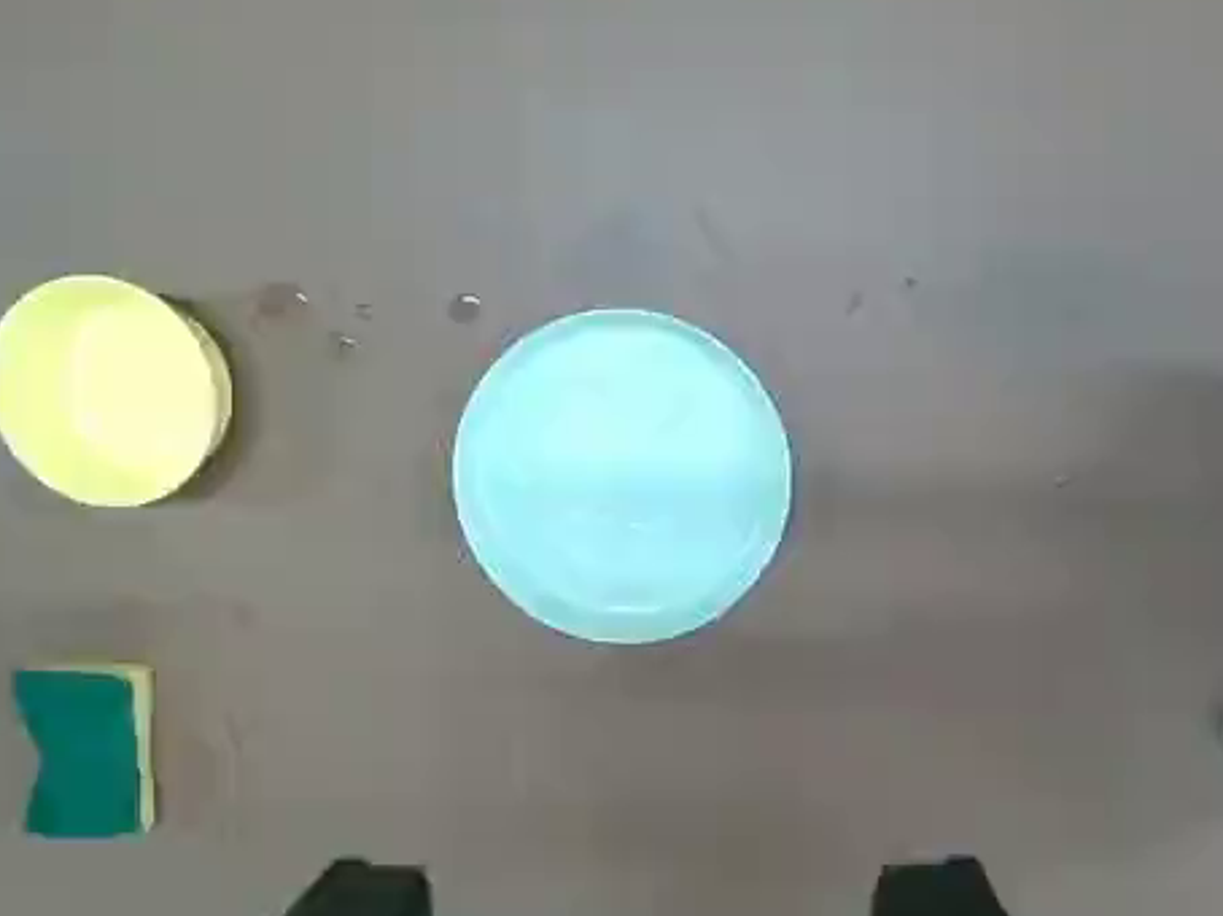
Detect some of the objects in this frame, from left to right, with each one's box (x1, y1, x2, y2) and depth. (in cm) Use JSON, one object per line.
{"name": "green sponge", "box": [13, 663, 156, 838], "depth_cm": 59.6}
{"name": "light blue plate", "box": [453, 310, 792, 644], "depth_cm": 58.2}

